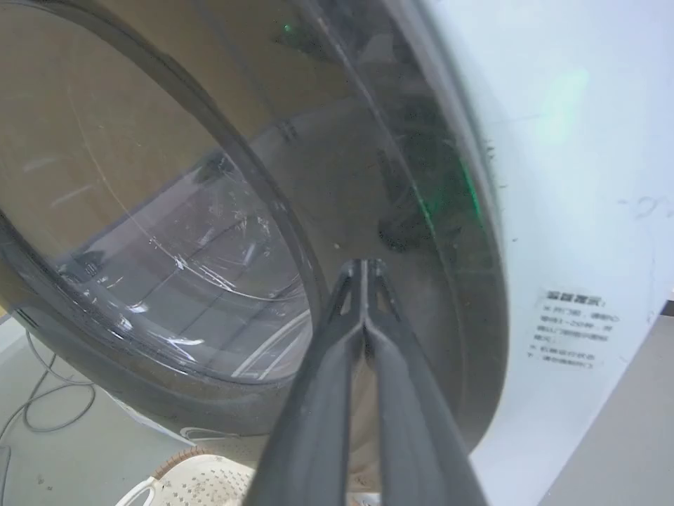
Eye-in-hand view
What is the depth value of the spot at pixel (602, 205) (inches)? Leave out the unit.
4.5

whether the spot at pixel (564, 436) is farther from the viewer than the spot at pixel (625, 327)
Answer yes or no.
yes

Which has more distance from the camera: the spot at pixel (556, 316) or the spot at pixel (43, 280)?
spot at pixel (43, 280)

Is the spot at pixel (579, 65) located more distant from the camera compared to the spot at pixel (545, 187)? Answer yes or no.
no

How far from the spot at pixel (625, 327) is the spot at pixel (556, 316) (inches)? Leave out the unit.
1.1

